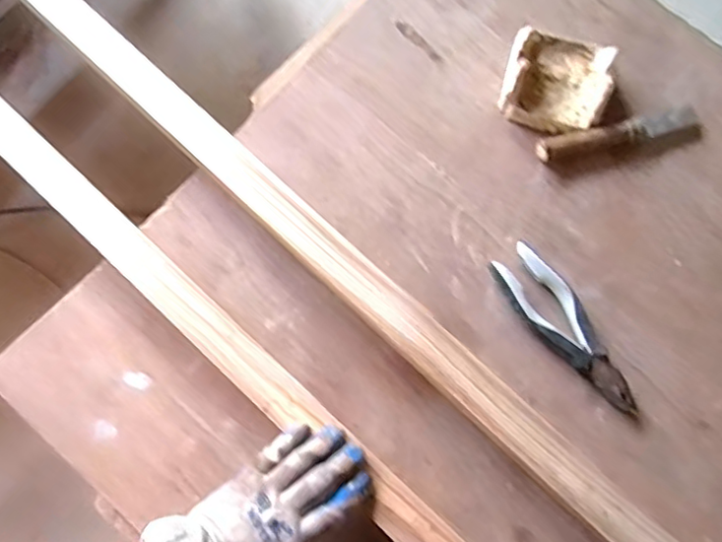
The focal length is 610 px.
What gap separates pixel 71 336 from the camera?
0.63 meters

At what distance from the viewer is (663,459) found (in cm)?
59.9

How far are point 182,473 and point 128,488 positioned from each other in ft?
0.17

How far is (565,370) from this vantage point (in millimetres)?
626

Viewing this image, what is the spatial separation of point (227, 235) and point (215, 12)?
1.15 meters

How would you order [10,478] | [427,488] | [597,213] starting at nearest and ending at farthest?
1. [427,488]
2. [597,213]
3. [10,478]

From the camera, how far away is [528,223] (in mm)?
664

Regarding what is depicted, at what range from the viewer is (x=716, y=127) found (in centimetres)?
68.6

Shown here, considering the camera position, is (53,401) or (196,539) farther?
(53,401)

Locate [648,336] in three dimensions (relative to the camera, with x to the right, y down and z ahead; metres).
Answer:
(0.300, 0.068, 0.635)

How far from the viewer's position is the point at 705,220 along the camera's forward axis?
663 mm

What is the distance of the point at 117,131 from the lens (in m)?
1.49

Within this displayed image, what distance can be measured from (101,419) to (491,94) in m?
0.54

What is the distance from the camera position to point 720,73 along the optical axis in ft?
2.30

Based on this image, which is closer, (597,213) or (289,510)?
(289,510)

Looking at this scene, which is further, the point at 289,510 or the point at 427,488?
the point at 427,488

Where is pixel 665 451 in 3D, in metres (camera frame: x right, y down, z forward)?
(0.301, 0.179, 0.601)

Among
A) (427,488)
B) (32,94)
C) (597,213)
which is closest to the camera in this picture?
(427,488)

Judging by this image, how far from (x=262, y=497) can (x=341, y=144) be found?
0.39 metres

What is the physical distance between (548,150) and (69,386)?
0.56 meters

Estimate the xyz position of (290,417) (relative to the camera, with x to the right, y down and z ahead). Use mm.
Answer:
(-66, 136, 564)

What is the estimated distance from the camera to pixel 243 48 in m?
1.60

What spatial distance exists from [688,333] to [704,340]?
0.02 metres
